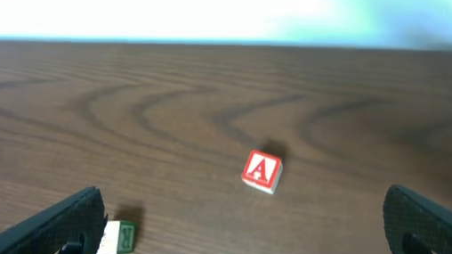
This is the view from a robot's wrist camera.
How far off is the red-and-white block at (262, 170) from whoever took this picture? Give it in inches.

10.6 in

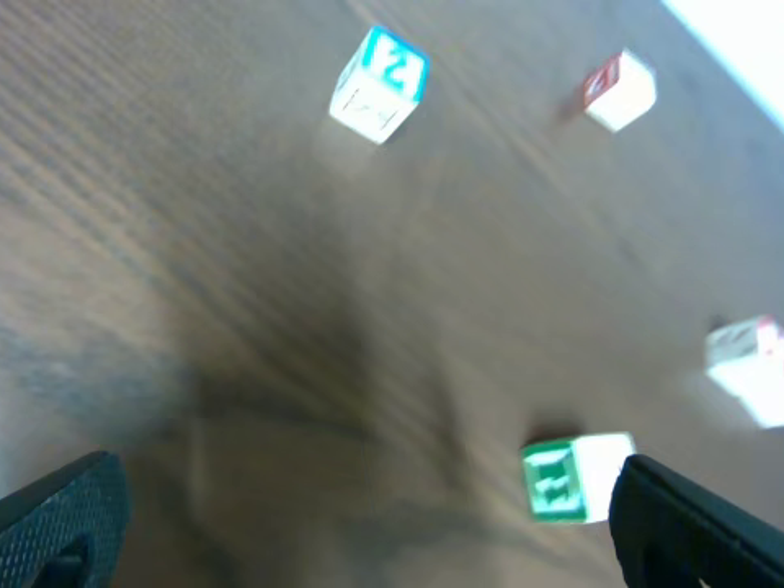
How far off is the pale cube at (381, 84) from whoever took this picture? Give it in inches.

8.5 in

